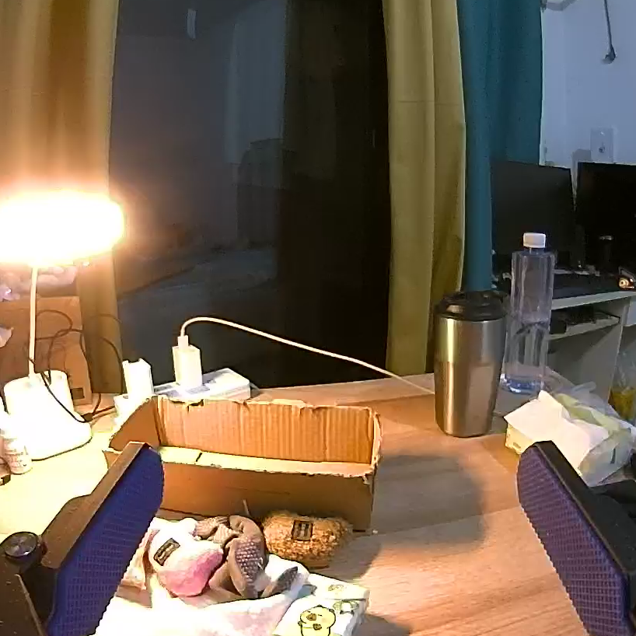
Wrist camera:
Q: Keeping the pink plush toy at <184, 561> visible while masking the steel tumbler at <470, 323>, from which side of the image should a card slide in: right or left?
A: right
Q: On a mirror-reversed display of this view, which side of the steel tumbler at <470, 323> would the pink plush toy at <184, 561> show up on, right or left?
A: right
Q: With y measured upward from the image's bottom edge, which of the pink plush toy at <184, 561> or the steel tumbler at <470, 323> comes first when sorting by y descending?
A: the steel tumbler
